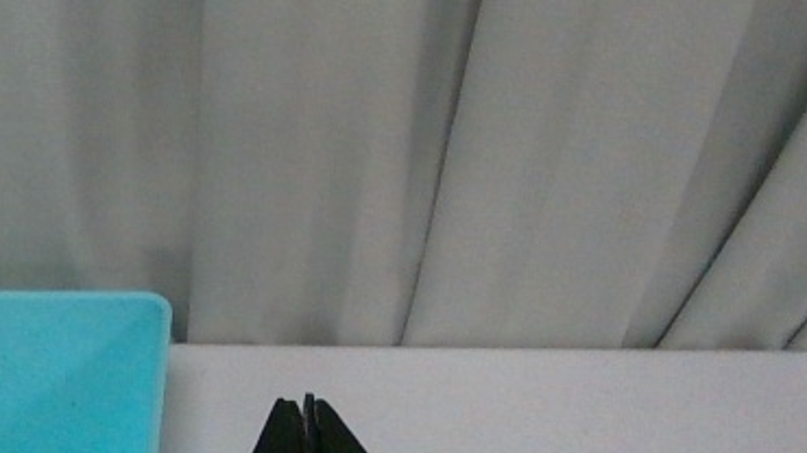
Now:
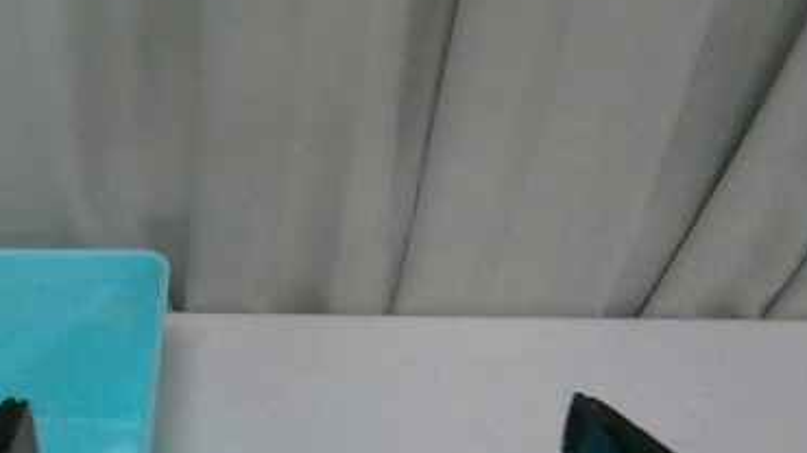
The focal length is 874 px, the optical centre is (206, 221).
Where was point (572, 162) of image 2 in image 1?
[592, 192]
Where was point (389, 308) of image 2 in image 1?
[398, 339]
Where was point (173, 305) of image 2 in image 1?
[176, 340]
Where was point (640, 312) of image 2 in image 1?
[658, 343]
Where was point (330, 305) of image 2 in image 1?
[337, 337]
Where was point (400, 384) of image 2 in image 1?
[412, 421]
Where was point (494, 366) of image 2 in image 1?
[509, 402]
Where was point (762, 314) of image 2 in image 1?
[785, 345]
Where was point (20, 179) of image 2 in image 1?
[17, 210]
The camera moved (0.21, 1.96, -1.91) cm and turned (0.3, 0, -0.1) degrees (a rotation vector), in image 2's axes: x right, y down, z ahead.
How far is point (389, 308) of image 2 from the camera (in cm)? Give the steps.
Same point in image 1: (398, 339)
Lens distortion: small
With the camera's turn undone = (398, 339) rotated by (-0.3, 0, 0.1) degrees = (398, 344)
Shift in y = 344 − 308 = 36 px
Pixels from centre = 344 − 221 = 123 px
Depth = (focal length × move down − pixels from centre × move ahead) ÷ shift = (874 × 1.96 − 123 × (-1.91)) ÷ 36 = (1713.04 − (-234.93)) ÷ 36 = 1947.97 ÷ 36 = 54.1 cm
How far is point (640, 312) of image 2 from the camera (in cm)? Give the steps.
Same point in image 1: (658, 343)
Lens distortion: small
With the camera's turn undone = (658, 343) rotated by (-0.3, 0, 0.1) degrees = (658, 348)
Shift in y = 348 − 312 = 36 px
Pixels from centre = 348 − 221 = 127 px
Depth = (focal length × move down − pixels from centre × move ahead) ÷ shift = (874 × 1.96 − 127 × (-1.91)) ÷ 36 = (1713.04 − (-242.57)) ÷ 36 = 1955.61 ÷ 36 = 54.3 cm
